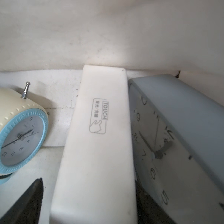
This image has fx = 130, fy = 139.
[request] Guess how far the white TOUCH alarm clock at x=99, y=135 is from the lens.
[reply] Around 0.092 m
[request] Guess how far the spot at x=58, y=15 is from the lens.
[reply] Around 0.065 m
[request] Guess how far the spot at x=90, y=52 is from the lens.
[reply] Around 0.109 m
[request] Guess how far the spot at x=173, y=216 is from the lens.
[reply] Around 0.109 m
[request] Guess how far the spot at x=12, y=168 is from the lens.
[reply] Around 0.120 m
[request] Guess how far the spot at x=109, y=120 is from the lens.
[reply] Around 0.101 m
